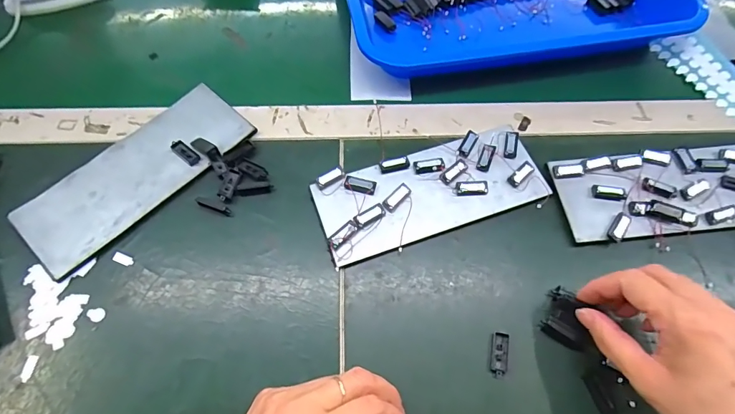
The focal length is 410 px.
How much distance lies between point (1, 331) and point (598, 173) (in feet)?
1.644

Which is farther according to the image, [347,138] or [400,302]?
[347,138]

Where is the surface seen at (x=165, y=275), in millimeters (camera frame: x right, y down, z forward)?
(-160, 54, 325)

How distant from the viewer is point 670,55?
0.450 metres

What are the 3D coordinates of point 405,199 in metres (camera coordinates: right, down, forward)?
(0.033, -0.007, 0.358)

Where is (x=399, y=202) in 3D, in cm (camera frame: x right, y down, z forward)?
(2.8, -0.4, 35.5)

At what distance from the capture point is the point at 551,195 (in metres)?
0.363

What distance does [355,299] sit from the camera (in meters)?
0.324

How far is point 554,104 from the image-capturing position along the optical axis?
422 millimetres

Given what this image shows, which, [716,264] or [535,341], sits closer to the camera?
[535,341]

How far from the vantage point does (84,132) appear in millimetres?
393

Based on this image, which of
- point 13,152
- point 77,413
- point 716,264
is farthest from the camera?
point 13,152

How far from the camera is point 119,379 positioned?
11.36 inches

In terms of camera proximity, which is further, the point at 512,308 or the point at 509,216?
the point at 509,216

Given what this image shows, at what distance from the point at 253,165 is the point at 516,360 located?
0.270 meters

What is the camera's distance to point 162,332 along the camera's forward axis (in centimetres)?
30.6

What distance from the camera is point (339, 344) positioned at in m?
0.309

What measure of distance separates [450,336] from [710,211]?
0.253 meters

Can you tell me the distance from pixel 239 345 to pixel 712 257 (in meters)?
0.391

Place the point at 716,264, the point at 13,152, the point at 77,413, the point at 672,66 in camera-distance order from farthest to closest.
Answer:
the point at 672,66
the point at 13,152
the point at 716,264
the point at 77,413

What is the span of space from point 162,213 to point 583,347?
0.355 m

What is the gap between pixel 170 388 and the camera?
0.289m

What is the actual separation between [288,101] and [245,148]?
0.242 ft
